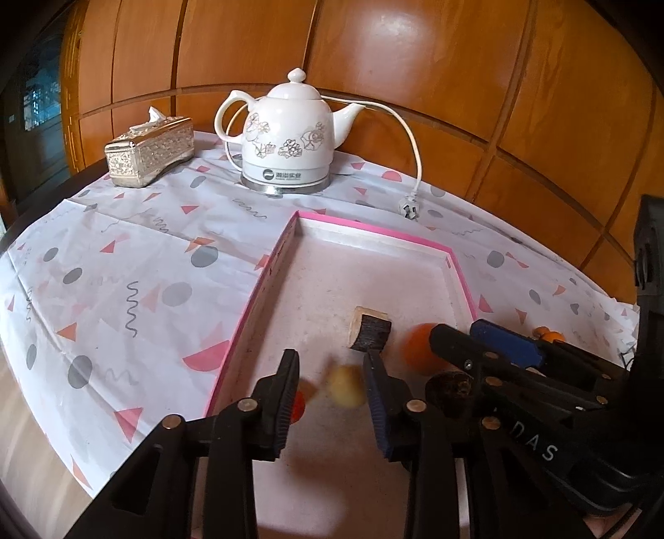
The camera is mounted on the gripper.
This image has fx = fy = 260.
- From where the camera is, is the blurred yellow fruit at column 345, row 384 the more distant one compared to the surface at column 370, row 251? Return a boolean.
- false
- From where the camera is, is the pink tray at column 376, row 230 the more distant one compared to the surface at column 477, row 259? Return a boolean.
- false
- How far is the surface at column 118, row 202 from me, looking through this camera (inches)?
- I'd estimate 11.9 in.
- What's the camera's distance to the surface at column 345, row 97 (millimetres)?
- Roughly 387 mm from the viewpoint.
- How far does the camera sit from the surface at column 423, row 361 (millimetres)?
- The camera is 175 mm from the surface at column 423, row 361.
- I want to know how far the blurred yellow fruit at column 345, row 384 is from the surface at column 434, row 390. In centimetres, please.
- Roughly 6.3 cm.
